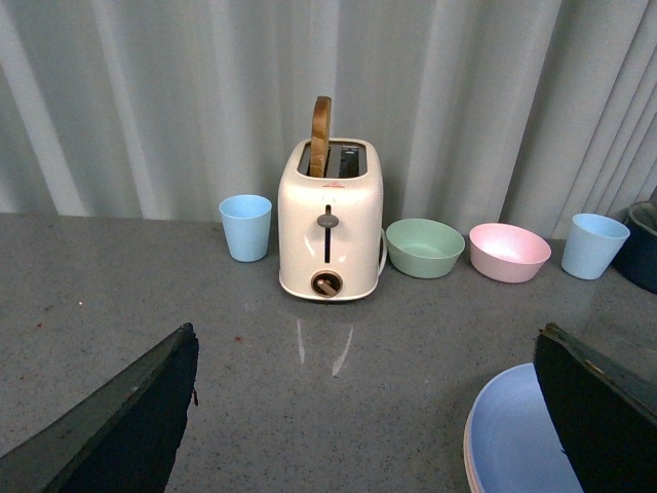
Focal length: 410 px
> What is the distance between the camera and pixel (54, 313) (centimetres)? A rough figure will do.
53
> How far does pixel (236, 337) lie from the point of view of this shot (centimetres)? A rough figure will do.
50
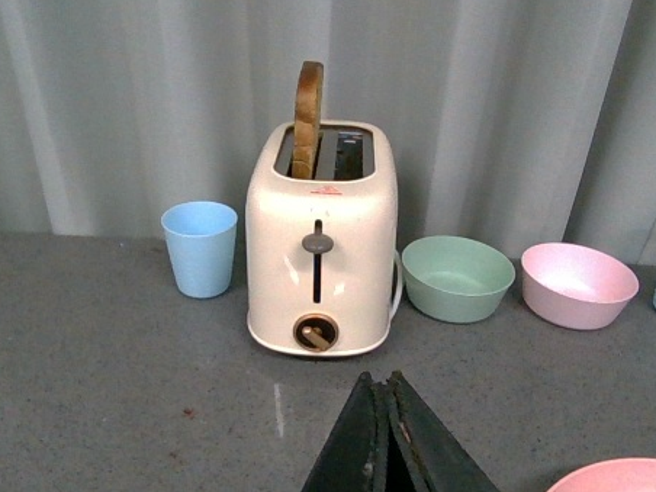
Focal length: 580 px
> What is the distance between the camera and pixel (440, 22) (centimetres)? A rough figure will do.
60
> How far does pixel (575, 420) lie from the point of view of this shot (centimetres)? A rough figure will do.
49
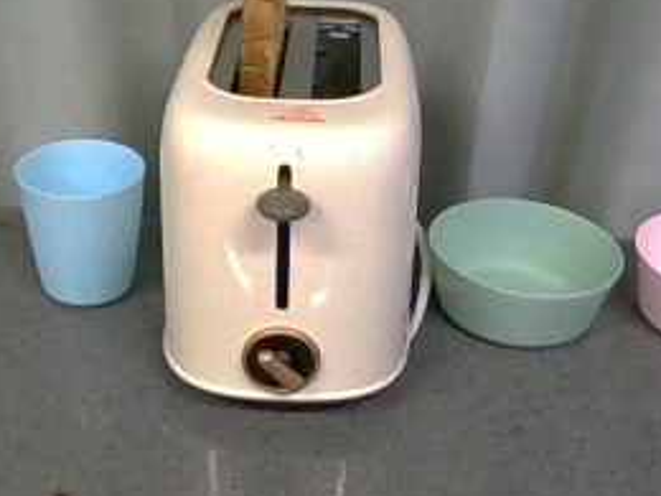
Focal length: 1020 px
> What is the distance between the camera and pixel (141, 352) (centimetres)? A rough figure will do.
60
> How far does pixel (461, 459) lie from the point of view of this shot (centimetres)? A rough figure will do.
53
